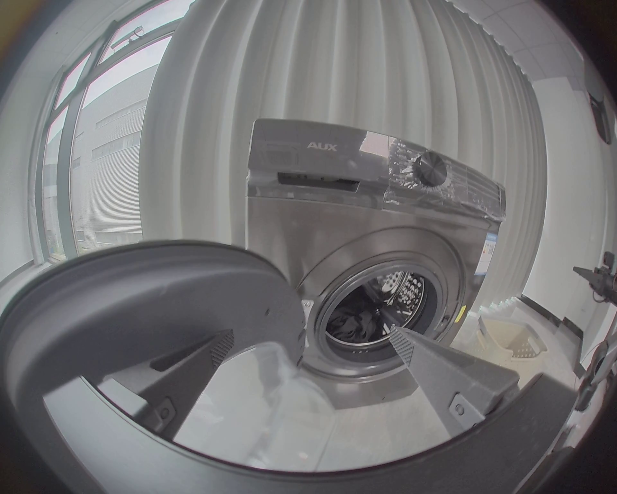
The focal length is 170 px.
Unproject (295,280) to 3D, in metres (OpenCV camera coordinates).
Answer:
(-0.021, 0.059, 0.283)

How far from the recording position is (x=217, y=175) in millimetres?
584

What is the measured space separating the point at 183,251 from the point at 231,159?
60.3 cm

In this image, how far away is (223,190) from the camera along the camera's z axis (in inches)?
22.89

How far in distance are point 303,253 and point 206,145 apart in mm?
647

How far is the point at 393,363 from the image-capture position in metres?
0.376

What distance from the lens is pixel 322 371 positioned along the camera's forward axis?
0.369 metres

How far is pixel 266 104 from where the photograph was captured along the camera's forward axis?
0.518 metres

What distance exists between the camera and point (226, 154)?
1.766ft

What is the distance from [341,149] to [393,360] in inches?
20.34

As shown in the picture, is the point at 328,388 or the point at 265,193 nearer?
the point at 265,193

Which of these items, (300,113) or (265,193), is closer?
(265,193)

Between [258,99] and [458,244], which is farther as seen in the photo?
[258,99]

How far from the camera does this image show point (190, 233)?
1.985ft

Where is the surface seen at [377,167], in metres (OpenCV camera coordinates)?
(0.105, -0.118, 0.223)

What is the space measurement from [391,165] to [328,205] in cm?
11.7

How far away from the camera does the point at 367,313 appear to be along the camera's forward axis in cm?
49.7

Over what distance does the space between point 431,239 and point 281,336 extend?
0.303 metres

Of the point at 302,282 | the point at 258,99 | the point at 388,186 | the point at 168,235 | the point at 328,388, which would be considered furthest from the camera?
the point at 168,235

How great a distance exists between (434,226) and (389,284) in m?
0.467

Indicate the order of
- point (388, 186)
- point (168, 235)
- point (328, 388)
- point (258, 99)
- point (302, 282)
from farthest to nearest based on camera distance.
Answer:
point (168, 235), point (258, 99), point (328, 388), point (302, 282), point (388, 186)

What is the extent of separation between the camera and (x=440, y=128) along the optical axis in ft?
1.920

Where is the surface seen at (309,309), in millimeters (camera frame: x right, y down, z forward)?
(4, 121, 307)
